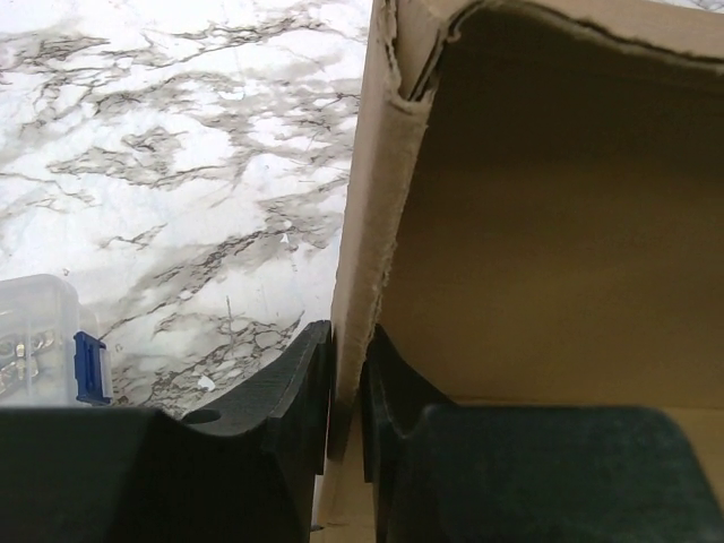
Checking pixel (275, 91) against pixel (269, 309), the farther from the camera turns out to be pixel (275, 91).
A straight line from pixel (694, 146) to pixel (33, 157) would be 30.7cm long.
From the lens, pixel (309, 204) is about 25.9cm away.
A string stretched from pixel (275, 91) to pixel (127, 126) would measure 9.3cm.
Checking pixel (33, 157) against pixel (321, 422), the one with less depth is pixel (321, 422).
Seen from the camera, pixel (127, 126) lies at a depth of 26.2cm.
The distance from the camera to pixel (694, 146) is 12.8cm.
